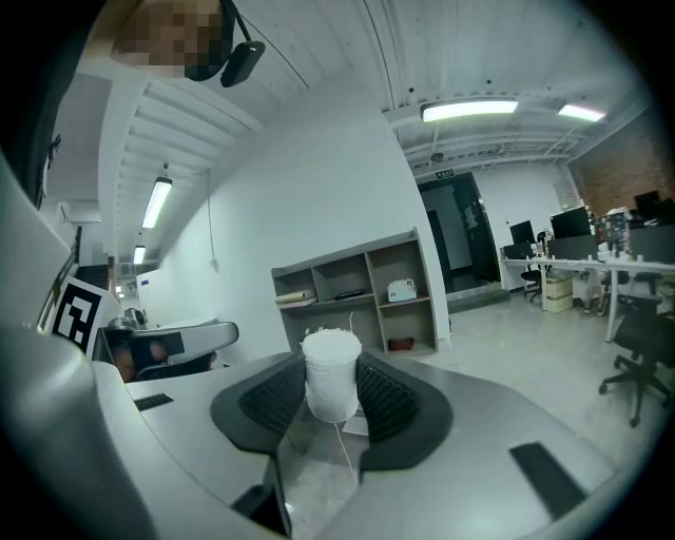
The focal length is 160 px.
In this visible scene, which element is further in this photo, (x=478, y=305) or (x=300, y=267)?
(x=478, y=305)

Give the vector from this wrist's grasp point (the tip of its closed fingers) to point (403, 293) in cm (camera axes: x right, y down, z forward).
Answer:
(32.5, 5.1, 62.0)

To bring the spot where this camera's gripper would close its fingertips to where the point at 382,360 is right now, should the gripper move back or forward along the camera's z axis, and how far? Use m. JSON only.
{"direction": "back", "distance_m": 0.020}

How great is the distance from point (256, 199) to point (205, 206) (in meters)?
0.99

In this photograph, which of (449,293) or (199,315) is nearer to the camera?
(199,315)

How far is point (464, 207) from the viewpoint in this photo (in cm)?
285.5

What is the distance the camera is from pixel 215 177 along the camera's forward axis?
4.599ft

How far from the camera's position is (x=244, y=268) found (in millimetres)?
1238

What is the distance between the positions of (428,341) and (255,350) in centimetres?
137.0

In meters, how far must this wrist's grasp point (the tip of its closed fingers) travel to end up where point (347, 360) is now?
0.02

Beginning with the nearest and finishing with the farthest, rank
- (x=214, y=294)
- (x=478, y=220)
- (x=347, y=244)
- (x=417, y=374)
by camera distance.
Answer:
(x=417, y=374), (x=347, y=244), (x=214, y=294), (x=478, y=220)

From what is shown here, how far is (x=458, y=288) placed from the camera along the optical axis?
121.88 inches

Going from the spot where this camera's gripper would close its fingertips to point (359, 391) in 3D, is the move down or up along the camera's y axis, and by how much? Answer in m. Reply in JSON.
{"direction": "down", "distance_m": 0.031}

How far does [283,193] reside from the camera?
1.05 meters

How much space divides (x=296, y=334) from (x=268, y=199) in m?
1.01

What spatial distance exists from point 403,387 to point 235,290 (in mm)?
1568

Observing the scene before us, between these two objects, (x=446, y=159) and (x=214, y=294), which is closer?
(x=214, y=294)

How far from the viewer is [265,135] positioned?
110.0 cm

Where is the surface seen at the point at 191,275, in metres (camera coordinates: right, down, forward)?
(-1.933, 0.050, 1.682)

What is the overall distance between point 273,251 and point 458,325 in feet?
9.33

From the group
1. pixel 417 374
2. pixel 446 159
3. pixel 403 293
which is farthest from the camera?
pixel 446 159

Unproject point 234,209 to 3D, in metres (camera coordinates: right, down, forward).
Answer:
(-0.938, -0.575, 1.260)

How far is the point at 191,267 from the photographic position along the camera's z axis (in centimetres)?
167.0

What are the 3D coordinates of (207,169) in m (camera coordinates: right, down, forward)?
(-1.615, -1.280, 1.447)

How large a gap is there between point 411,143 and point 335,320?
8.922 ft

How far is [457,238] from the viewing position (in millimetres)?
3078

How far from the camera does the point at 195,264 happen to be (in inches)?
63.39
